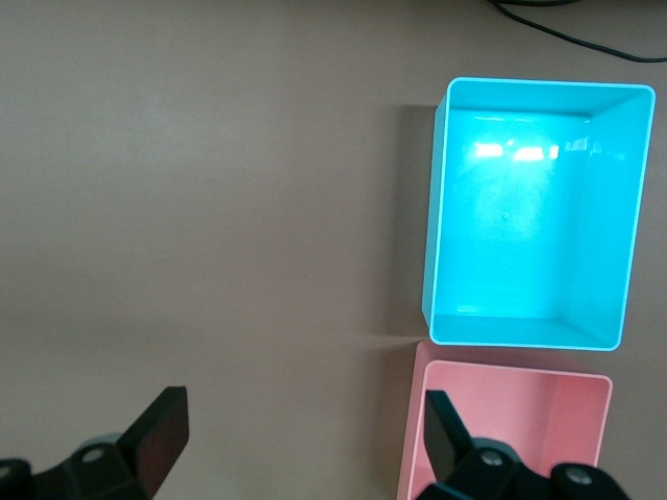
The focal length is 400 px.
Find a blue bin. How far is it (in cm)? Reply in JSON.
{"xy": [540, 160], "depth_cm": 57.1}
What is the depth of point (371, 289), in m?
0.599
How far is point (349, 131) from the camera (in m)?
0.569
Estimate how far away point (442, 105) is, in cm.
50.3
